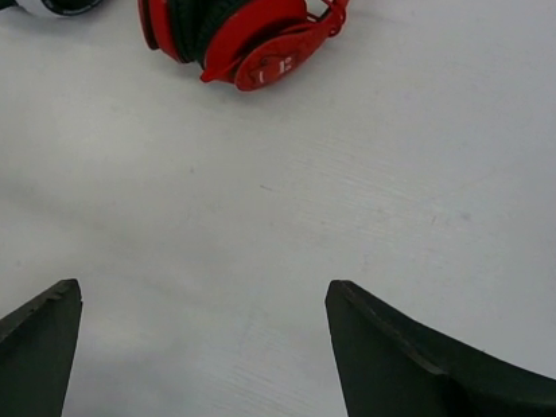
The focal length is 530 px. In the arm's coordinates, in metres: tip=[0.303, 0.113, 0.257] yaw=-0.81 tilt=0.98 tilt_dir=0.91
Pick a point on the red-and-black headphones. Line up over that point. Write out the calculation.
Red-and-black headphones: pixel (251, 34)
Where the gripper would land: (277, 275)
Gap right in the picture ≈ -0.008 m
Gap up in the picture ≈ 0.162 m
Picture right, in the arm's axes = (cos(yaw), sin(yaw)) = (cos(-0.81), sin(-0.81)) = (0.689, -0.724)
Picture up, in the arm's axes = (-sin(yaw), cos(yaw)) = (0.724, 0.689)
Move = gap right · picture right + gap up · picture up = -0.008 · (0.689, -0.724) + 0.162 · (0.724, 0.689) = (0.112, 0.117) m
Goal = tip + move = (0.303, 0.113) + (0.112, 0.117) = (0.415, 0.230) m
Length of the move = √(0.112² + 0.117²) = 0.162 m
Lined up before moving (within 0.02 m)? 0.162 ≥ 0.02, so no
